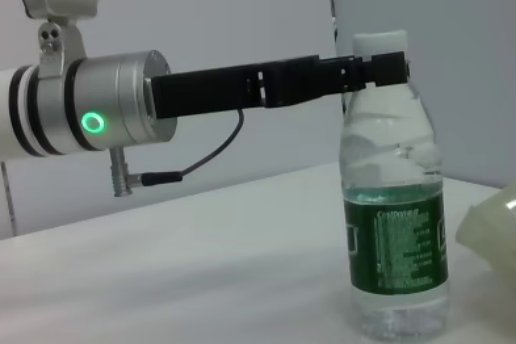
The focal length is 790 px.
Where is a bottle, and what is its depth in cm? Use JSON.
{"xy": [390, 162], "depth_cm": 43.1}
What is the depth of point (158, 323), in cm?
54.2
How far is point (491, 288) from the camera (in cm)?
54.1
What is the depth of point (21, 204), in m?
0.855
